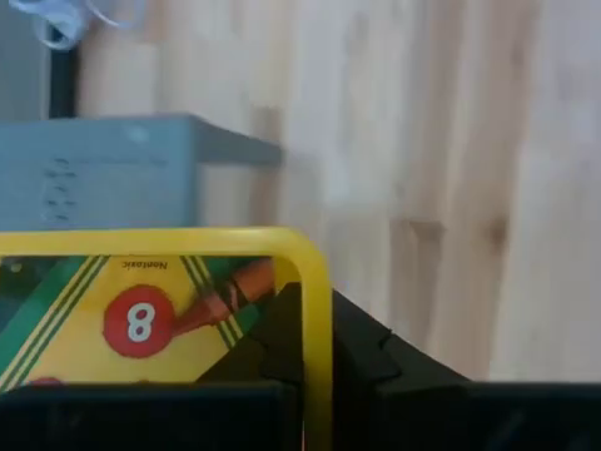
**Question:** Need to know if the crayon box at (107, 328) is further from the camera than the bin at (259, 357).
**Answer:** yes

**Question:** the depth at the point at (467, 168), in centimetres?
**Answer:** 30.5cm

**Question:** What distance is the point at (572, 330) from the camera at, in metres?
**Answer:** 0.293m

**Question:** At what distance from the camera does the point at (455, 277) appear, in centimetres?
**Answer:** 31.3cm

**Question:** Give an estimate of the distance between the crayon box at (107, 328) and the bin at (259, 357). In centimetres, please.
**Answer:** 9.2cm

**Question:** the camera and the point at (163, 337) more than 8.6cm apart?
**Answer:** yes

